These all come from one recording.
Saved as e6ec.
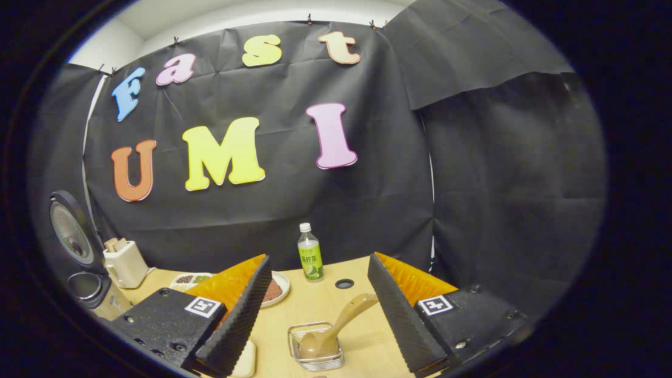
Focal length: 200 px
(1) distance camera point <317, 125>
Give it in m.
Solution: 0.734 m
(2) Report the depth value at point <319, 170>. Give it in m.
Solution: 0.753 m
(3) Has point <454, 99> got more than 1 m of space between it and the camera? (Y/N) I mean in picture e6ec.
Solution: N
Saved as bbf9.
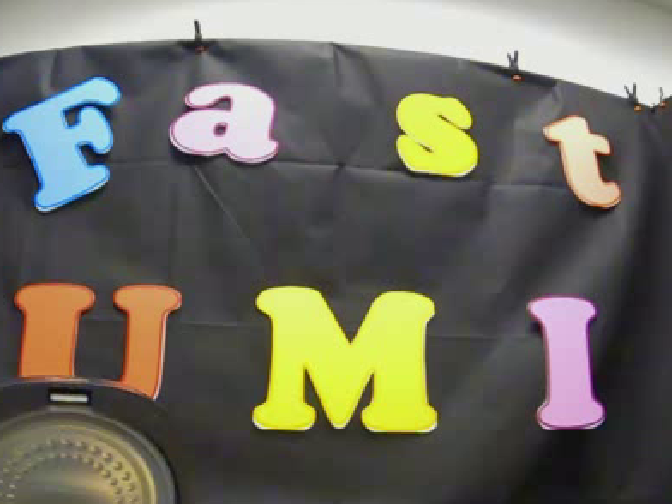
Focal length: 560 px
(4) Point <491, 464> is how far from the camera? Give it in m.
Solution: 0.949 m
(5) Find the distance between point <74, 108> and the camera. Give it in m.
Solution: 1.109 m
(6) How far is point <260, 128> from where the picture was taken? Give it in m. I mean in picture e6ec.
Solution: 0.709 m
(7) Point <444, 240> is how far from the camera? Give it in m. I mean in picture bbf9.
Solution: 1.133 m
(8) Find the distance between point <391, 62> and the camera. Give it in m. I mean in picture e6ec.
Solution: 0.758 m
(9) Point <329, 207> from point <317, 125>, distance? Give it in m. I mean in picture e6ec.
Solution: 0.373 m
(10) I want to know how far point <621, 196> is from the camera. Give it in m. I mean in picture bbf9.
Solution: 1.202 m
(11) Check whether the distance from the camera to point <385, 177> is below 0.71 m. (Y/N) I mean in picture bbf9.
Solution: N
